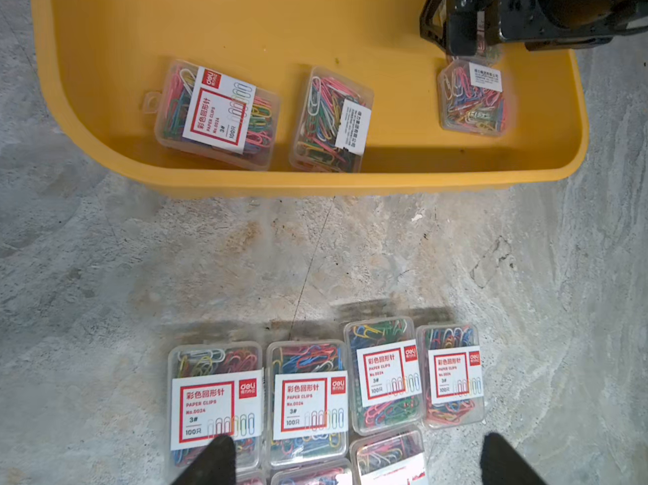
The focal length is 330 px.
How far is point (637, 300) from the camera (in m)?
0.365
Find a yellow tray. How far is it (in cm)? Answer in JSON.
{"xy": [265, 17], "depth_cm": 26.0}
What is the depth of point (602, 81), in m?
0.396
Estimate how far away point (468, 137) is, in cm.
31.2
